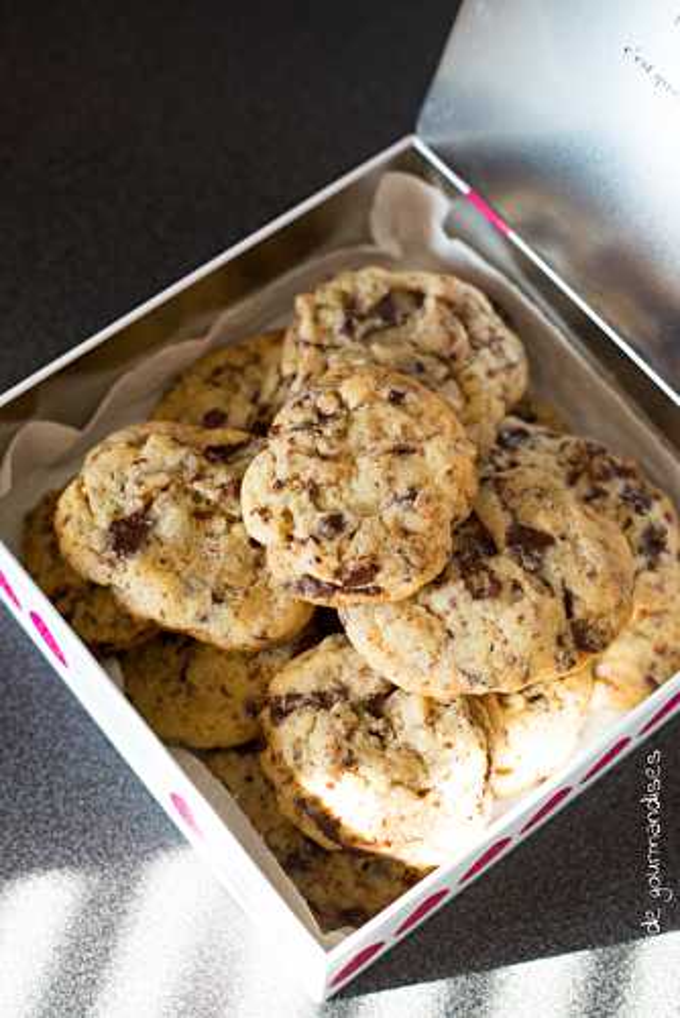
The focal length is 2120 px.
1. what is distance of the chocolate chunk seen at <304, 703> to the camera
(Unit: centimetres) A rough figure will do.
61 centimetres
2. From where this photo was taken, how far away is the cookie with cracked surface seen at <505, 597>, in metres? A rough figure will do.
0.60 metres
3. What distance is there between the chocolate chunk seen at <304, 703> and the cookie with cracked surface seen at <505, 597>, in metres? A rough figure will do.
0.07 metres
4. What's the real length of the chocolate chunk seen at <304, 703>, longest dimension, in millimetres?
22 millimetres
